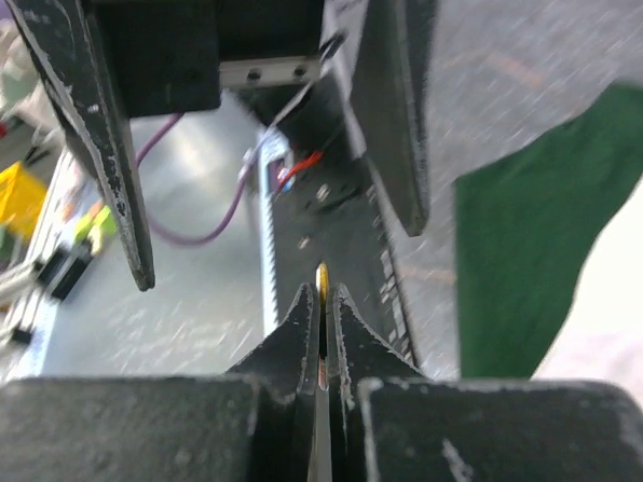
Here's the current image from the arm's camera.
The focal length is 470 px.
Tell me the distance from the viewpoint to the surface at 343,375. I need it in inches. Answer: 3.0 inches.
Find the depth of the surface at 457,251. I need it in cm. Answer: 35.6 centimetres.
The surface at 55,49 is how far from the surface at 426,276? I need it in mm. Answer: 303 millimetres.
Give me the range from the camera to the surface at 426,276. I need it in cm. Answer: 37.2 centimetres.
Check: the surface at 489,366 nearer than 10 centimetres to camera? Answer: No.
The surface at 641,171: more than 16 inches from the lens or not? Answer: No.
